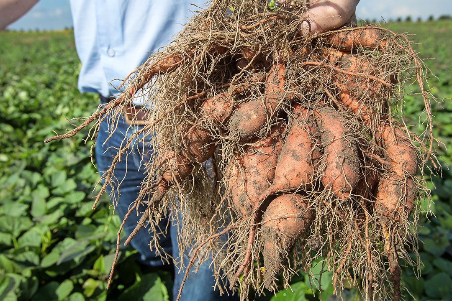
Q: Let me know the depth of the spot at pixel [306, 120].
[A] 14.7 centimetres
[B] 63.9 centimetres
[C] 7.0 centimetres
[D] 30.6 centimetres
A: B
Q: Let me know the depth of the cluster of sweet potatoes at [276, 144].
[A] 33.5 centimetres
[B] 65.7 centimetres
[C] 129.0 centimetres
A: B
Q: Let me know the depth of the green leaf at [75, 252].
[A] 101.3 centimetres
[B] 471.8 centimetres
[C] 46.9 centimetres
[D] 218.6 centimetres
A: A
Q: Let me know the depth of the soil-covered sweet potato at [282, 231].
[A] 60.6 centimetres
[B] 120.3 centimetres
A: A
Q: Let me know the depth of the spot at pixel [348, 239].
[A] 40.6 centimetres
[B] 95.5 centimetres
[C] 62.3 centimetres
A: C
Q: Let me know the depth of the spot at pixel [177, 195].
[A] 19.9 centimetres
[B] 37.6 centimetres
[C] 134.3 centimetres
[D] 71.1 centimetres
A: D
